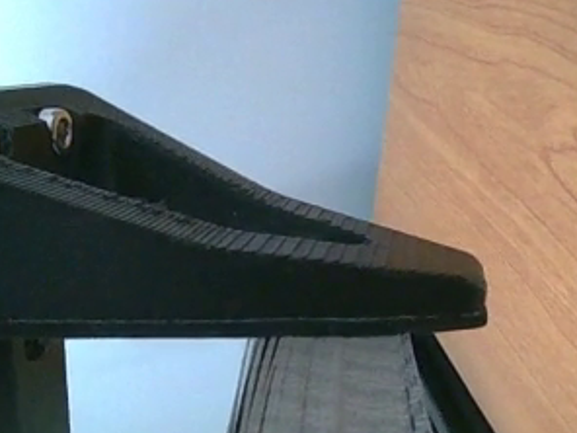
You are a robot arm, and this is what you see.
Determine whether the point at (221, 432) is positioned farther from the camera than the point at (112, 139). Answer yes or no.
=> yes
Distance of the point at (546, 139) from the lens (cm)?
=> 27.7 centimetres
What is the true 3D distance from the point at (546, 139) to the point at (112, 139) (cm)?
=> 19.7 centimetres
